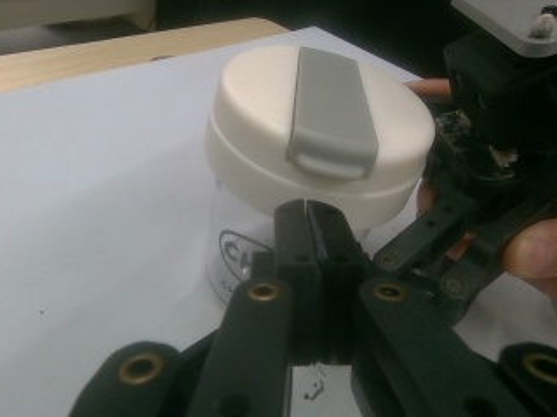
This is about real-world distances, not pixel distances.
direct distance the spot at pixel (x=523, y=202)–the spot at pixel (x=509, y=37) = 0.056 m.
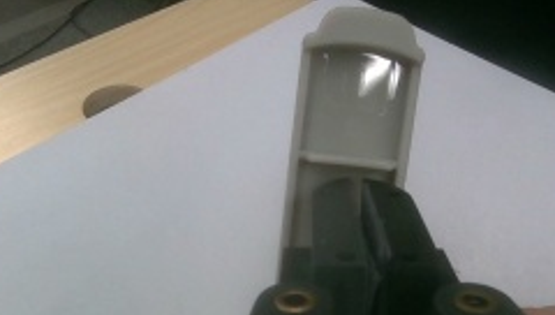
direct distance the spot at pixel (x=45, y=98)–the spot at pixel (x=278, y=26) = 0.198 m.
